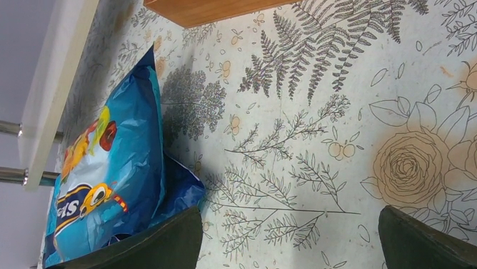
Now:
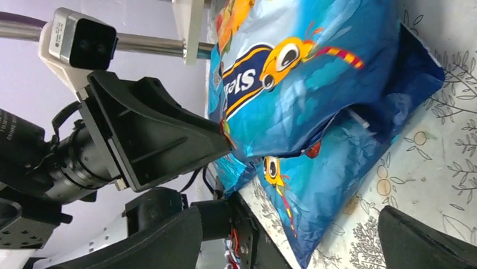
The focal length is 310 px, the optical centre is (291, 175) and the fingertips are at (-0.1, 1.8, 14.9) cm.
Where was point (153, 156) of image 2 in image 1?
out of view
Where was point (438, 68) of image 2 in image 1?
[202, 184]
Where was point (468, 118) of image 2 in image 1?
[225, 209]
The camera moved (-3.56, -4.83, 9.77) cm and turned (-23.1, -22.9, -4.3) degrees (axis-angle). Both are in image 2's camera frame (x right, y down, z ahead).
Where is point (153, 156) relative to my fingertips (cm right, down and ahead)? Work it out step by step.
Match in image 1: out of view, so can't triangulate
Depth by eye ≈ 24.8 cm
Right of the camera = (x - centre x) * depth / focal length = (153 - 291) * 24.8 / 310 = -11.0 cm
Down from the camera = (y - centre y) * depth / focal length = (156 - 175) * 24.8 / 310 = -1.5 cm
Offset = (right, down, depth) - fingertips = (-11.0, -1.5, 24.8) - (-0.1, 1.8, 14.9) = (-10.9, -3.3, 9.9) cm
Between the fingers? no
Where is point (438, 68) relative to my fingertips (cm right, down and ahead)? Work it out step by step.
Match in image 1: (202, 184)
Lens distortion: small
Corrected for the turn = (202, 184) rotated by (23.1, 22.9, 4.3) degrees = (333, 51)
Disparity in x = 333 - 438 = -105 px
Pixels from centre = 333 - 291 = 42 px
Depth = (focal length * move right - pixels from centre * move ahead) / disparity = (310 * (-3.56) - 42 * 9.77) / (-105) = (-1103.6 - 410.34) / (-105) = -1513.94 / (-105) = 14.4 cm
Right of the camera = (x - centre x) * depth / focal length = (438 - 291) * 14.4 / 310 = 6.8 cm
Down from the camera = (y - centre y) * depth / focal length = (68 - 175) * 14.4 / 310 = -5.0 cm
Offset = (right, down, depth) - fingertips = (6.8, -5.0, 14.4) - (-0.1, 1.8, 14.9) = (6.9, -6.8, -0.5) cm
Between the fingers? no
